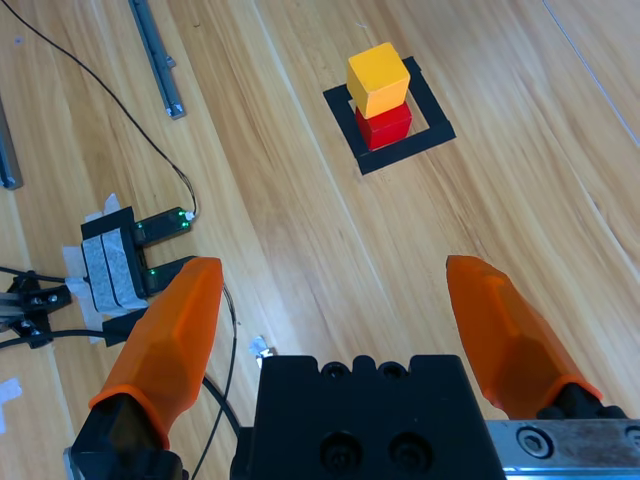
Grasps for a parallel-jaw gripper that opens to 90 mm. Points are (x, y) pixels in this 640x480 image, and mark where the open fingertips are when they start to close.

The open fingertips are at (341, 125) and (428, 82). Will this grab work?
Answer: Yes

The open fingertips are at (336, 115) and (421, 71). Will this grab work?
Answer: Yes

